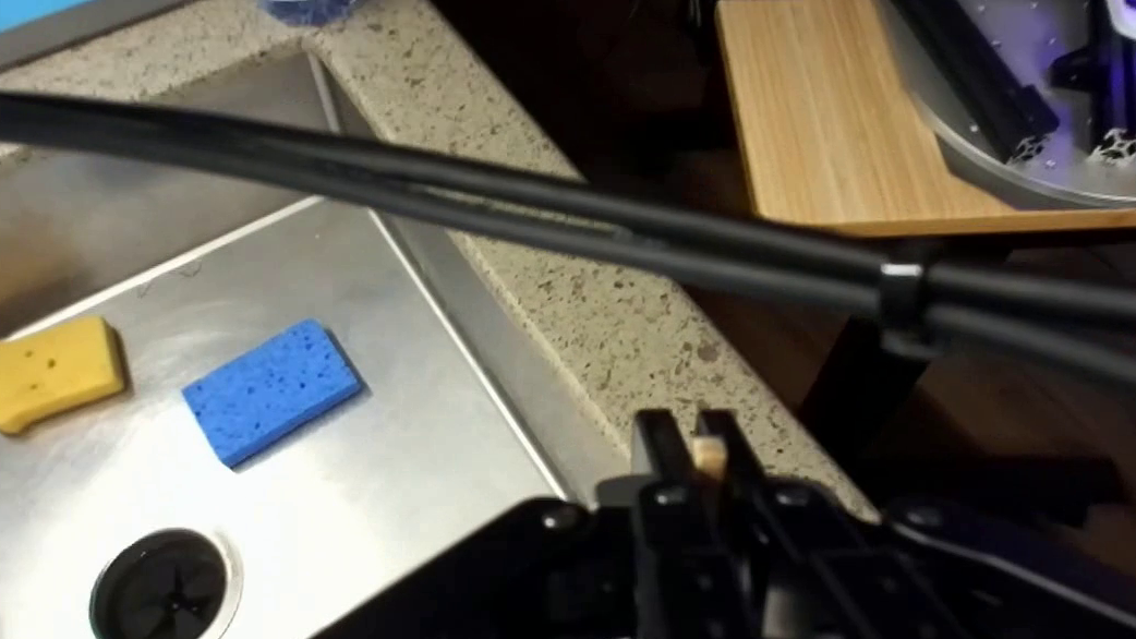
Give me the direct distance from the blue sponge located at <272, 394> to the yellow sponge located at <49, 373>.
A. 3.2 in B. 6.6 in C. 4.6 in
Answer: B. 6.6 in
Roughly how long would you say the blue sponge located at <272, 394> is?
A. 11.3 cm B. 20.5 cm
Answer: A. 11.3 cm
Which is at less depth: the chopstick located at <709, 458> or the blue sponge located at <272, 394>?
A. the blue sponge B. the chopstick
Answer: B. the chopstick
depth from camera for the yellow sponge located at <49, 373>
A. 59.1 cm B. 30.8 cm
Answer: A. 59.1 cm
